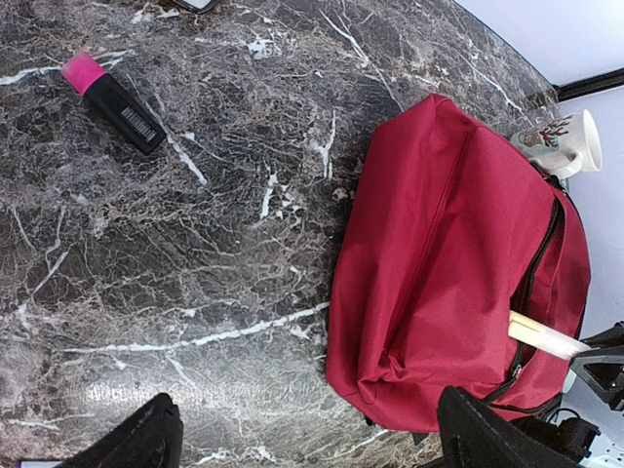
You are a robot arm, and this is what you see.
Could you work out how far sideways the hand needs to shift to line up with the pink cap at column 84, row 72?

171 millimetres to the left

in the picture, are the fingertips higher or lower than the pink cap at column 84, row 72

lower

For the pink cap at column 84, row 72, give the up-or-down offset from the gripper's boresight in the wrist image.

121 millimetres up

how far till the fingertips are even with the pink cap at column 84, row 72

~166 millimetres

